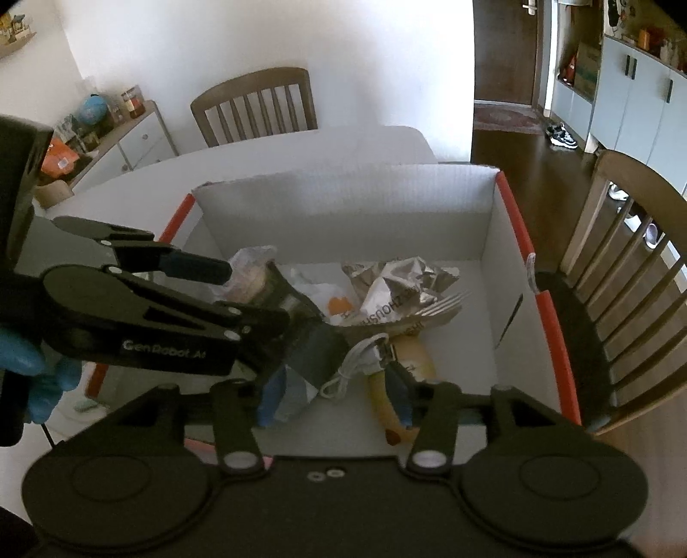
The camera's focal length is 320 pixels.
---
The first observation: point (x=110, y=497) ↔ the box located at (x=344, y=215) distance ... 25 cm.
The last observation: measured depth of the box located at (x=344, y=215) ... 26 cm.
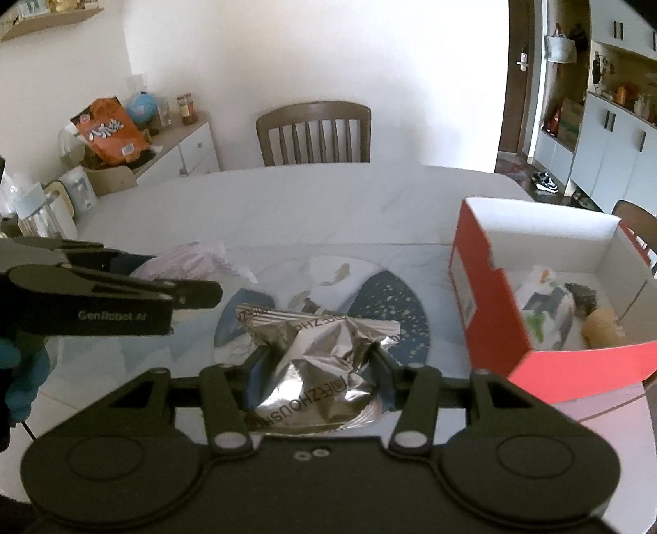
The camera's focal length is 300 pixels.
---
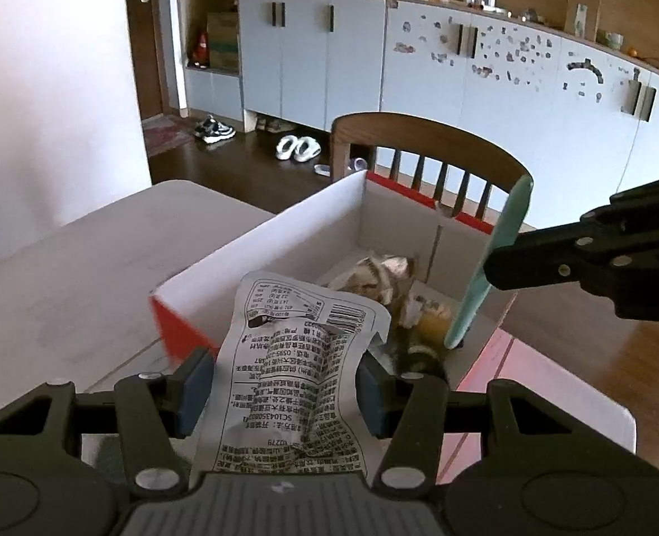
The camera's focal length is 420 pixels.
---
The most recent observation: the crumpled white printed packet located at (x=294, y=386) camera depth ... 13 cm.
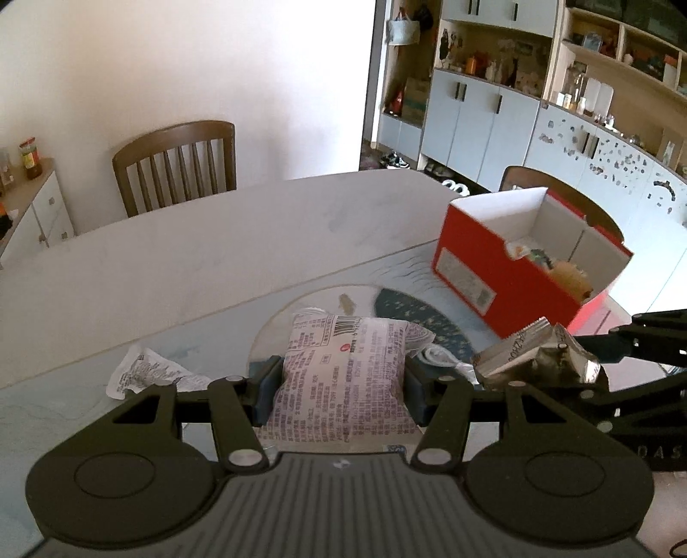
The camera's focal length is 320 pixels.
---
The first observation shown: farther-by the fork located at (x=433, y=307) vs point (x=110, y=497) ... 15 cm.
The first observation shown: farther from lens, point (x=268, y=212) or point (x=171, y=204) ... Point (x=171, y=204).
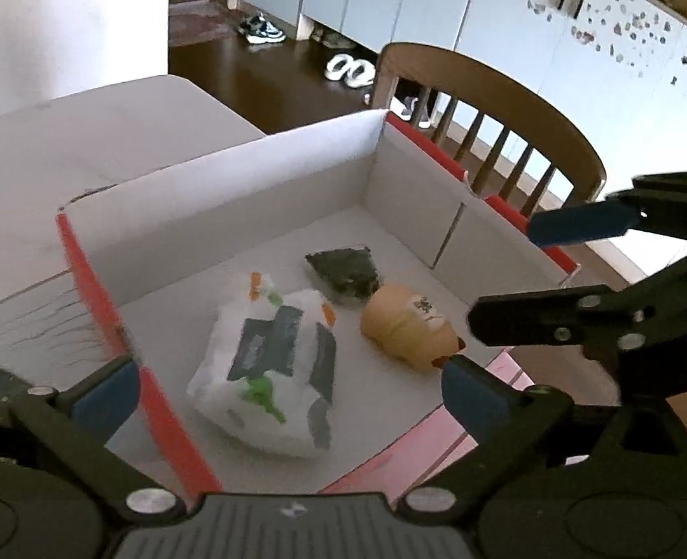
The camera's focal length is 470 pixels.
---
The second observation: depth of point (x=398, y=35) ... 81 cm.
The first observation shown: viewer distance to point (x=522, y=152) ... 162 cm.
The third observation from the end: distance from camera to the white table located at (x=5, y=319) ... 38 cm.
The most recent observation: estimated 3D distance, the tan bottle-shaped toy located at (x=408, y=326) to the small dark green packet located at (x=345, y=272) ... 7 cm.
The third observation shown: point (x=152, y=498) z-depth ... 5 cm.
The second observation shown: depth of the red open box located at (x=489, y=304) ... 23 cm.
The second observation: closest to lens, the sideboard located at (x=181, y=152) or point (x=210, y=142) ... The sideboard located at (x=181, y=152).
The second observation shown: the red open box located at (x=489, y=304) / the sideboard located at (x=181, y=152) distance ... 101 cm.
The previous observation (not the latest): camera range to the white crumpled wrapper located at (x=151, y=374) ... 26 cm.
